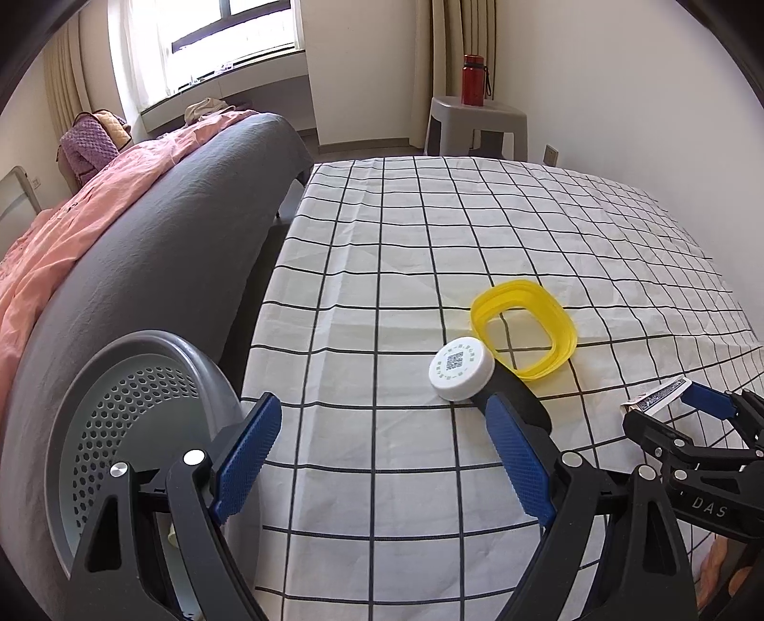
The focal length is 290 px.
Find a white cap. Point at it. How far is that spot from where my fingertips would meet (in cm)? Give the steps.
Where the fingertips would meet: pixel (382, 402), depth: about 13.1 cm
White cap: pixel (461, 369), depth: about 15.8 cm
Ahead = object depth - fingertip depth = 15.8 - 13.1 = 2.7 cm
Right of the fingertips: about 4.4 cm
Down from the fingertips: about -1.1 cm
Straight-line distance = sqrt(ahead^2 + right^2 + down^2) = sqrt(2.7^2 + 4.4^2 + (-1.1)^2) = 5.3 cm
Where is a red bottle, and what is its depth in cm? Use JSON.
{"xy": [472, 83], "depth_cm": 65.8}
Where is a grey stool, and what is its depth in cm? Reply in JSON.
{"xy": [477, 124], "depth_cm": 70.1}
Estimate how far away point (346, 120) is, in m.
1.50
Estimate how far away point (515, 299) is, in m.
0.20
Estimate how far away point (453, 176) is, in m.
0.37
